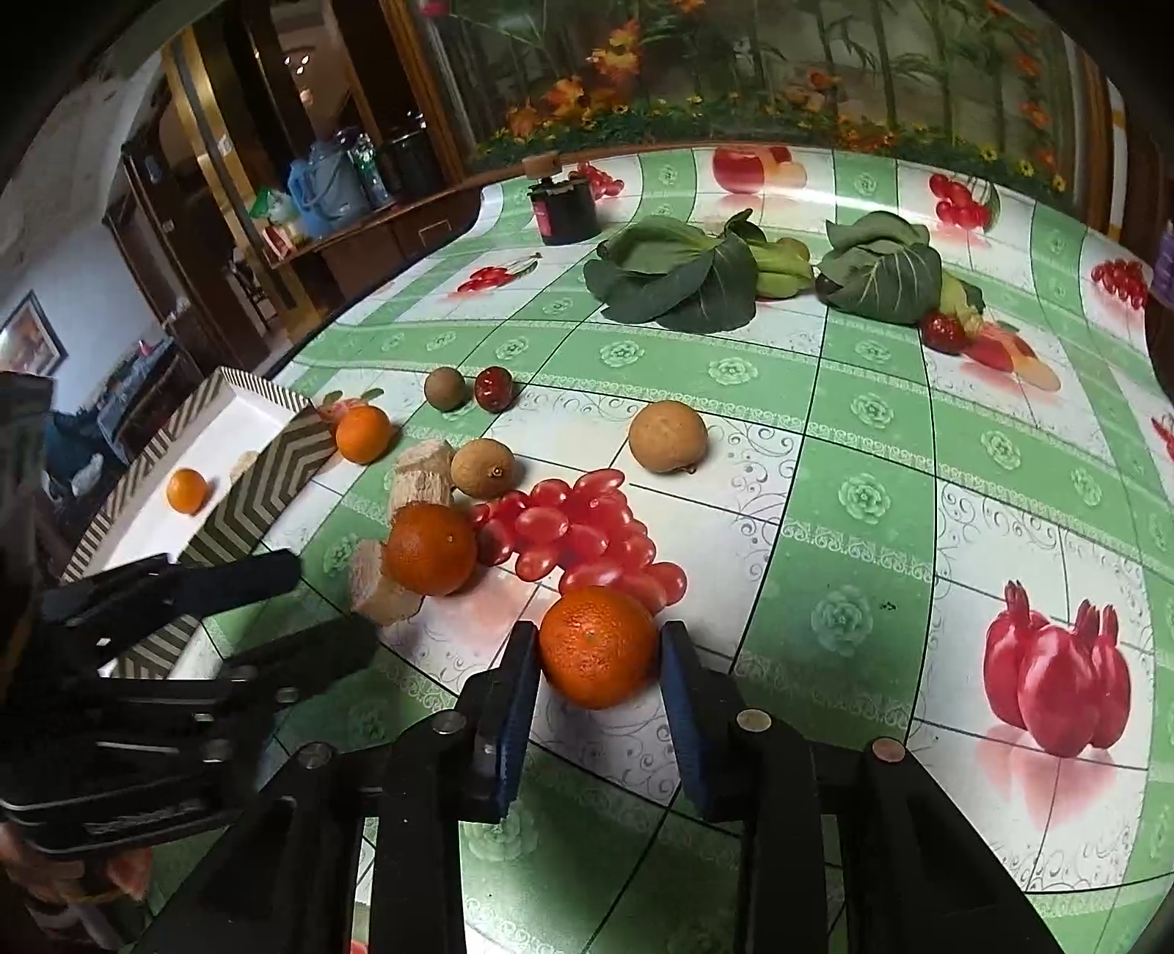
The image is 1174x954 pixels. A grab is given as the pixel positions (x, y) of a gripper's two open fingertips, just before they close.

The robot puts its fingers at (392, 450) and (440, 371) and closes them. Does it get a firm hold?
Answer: No

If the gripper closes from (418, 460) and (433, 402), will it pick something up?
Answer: No

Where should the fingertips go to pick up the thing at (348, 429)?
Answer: [[350, 492], [384, 406]]

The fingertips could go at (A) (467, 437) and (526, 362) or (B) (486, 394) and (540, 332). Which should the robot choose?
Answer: A

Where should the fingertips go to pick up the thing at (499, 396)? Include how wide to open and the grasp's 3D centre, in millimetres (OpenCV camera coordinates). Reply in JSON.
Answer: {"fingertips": [[460, 414], [536, 379]], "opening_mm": 42, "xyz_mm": [-46, -63, 217]}

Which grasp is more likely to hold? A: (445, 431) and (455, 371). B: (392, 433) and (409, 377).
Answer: A

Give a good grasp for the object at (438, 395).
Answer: [[409, 418], [488, 374]]

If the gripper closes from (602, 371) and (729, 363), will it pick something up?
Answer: No

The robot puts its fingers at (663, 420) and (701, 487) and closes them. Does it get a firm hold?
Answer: Yes

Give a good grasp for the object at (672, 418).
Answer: [[613, 453], [717, 479]]

